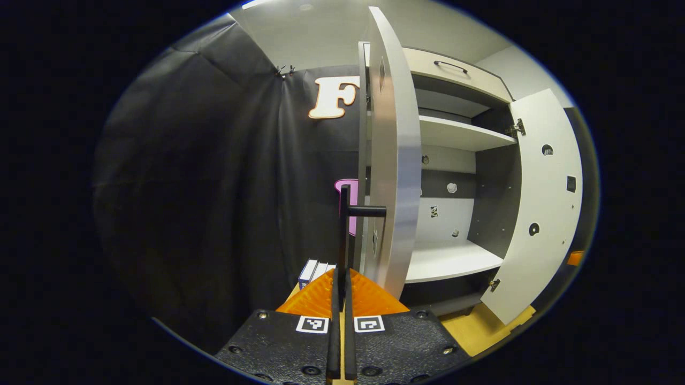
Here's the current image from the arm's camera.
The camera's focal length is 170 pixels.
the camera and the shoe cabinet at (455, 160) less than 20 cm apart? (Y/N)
N
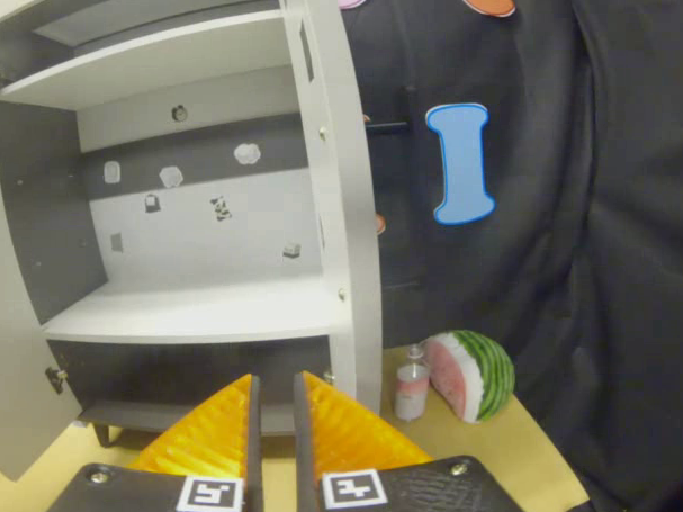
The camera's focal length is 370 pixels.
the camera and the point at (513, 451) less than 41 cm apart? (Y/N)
N
